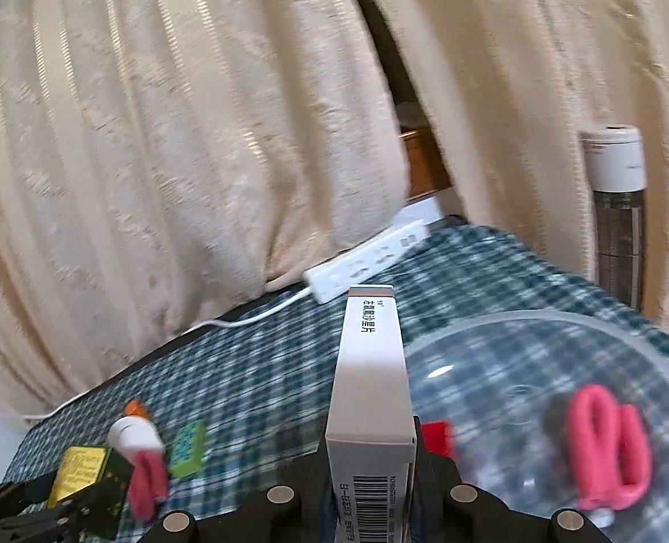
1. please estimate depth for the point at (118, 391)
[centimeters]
54.3
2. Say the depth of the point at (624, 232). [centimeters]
44.8
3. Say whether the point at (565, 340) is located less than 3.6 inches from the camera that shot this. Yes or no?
no
